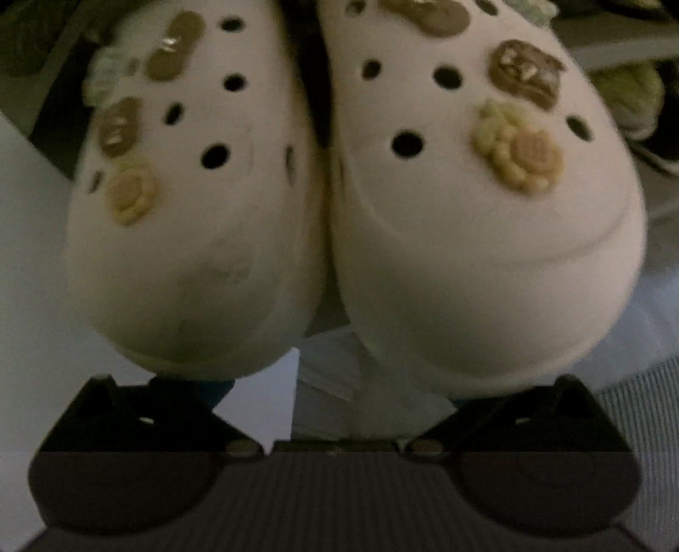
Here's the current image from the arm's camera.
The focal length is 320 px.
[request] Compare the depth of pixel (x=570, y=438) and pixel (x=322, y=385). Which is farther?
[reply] pixel (x=322, y=385)
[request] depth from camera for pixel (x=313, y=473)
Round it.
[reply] 5 centimetres
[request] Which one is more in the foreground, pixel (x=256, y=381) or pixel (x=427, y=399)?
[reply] pixel (x=256, y=381)
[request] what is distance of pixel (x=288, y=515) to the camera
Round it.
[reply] 4 centimetres
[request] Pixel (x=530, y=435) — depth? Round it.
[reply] 6 centimetres
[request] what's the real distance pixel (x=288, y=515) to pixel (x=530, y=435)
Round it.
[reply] 6 centimetres
